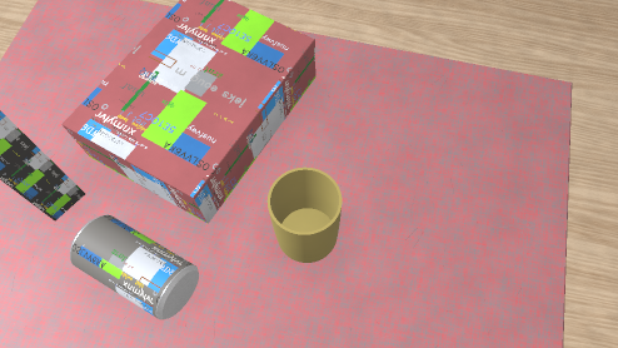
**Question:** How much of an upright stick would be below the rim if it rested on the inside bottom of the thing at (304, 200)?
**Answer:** roughly 9.3 cm

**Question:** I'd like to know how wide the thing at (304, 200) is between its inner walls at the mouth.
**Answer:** roughly 7.0 cm

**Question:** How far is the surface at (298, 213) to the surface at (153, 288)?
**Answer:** roughly 18.8 cm

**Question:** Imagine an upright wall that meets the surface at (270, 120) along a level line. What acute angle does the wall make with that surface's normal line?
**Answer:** roughly 90°

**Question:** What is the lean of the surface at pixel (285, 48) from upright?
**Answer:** roughly 90°

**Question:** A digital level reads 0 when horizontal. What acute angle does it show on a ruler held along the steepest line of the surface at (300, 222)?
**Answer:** roughly 0°

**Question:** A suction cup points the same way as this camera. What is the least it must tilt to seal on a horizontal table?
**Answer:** roughly 29°

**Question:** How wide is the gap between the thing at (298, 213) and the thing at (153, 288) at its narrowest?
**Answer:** roughly 9.2 cm

